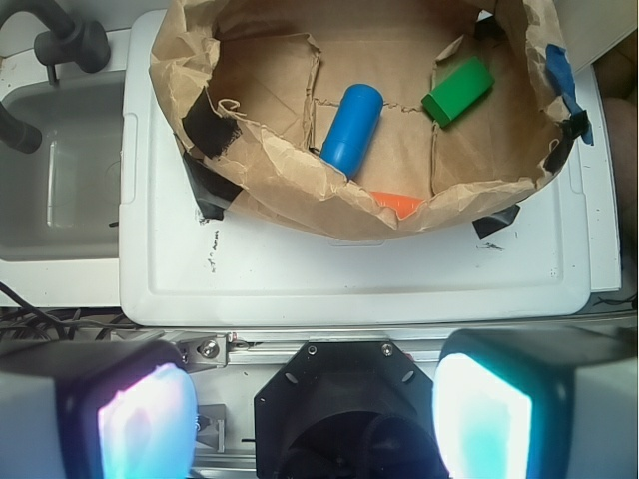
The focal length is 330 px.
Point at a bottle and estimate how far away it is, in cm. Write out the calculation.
Pixel: (351, 128)
Opposite edges: (333, 121), (371, 137)
Apparent span = √((371 - 333)² + (137 - 121)²) = 41 px
Actual span ≈ 3.3 cm
Distance = focal length · actual span / apparent span = 330 · 3.3 / 41 = 26.6 cm
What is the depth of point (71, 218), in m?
0.300
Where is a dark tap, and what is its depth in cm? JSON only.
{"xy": [65, 40], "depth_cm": 27.0}
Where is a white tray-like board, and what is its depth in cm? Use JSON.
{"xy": [349, 279], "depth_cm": 27.3}
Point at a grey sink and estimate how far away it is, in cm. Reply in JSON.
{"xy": [60, 170], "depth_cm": 30.5}
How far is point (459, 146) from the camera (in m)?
0.277
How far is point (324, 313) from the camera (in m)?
0.271
